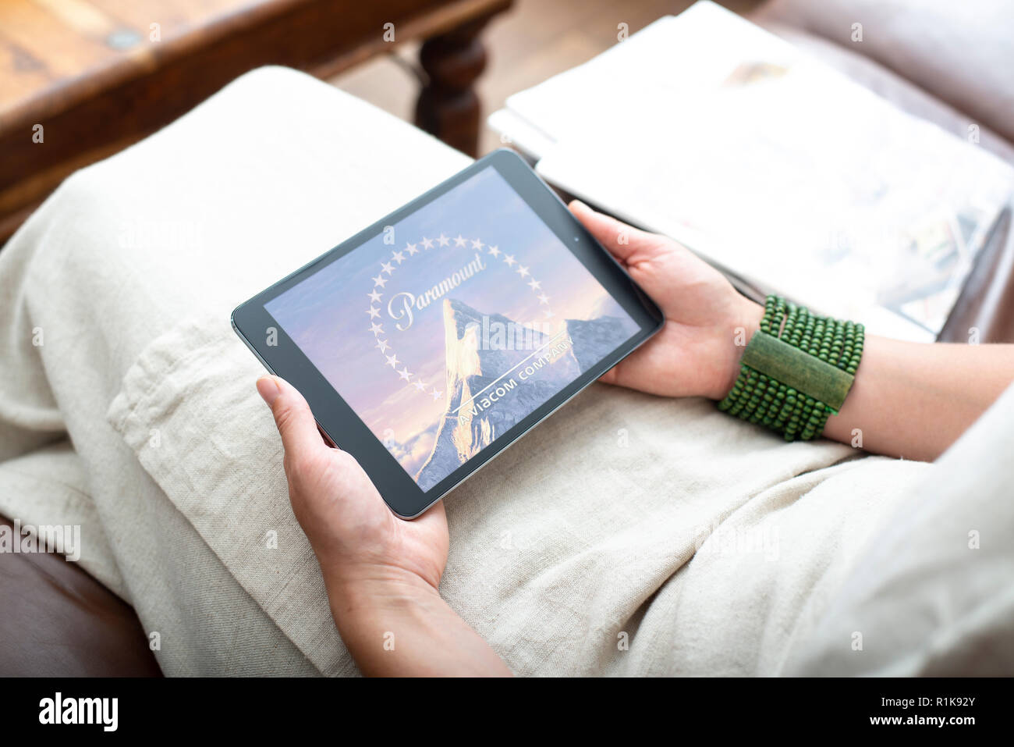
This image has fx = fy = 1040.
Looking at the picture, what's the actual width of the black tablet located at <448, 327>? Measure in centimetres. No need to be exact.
About 18 centimetres.
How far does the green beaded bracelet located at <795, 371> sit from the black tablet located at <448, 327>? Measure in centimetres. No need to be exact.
Looks like 20 centimetres.
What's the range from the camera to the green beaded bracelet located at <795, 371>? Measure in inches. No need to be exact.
The green beaded bracelet located at <795, 371> sits about 23 inches away.
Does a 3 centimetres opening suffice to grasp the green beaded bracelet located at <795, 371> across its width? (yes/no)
no
